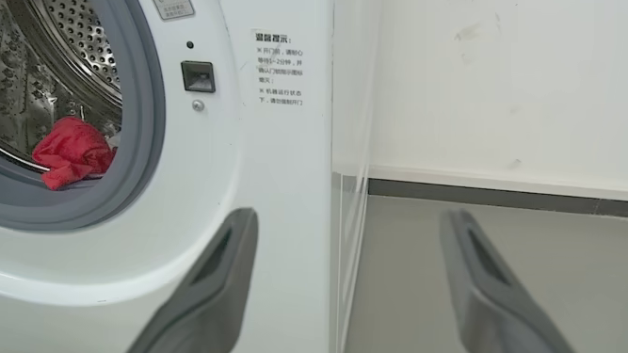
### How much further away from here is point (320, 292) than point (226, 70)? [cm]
7.6

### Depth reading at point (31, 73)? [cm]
62.7

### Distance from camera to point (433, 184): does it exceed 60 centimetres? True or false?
true

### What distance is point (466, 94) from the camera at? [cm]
88.5

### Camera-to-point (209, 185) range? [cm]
38.8

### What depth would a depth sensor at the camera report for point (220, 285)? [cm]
8.8

